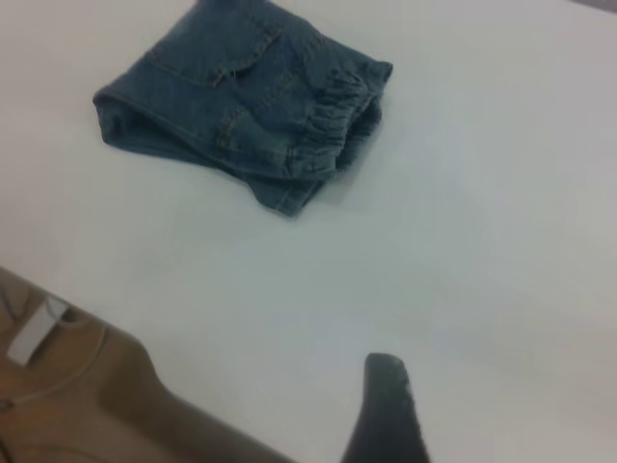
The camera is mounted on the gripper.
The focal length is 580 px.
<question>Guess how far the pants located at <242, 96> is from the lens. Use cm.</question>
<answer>53.7 cm.</answer>
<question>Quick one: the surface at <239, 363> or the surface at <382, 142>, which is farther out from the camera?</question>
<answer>The surface at <382, 142>.</answer>
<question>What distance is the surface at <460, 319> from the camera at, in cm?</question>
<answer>44.5 cm.</answer>
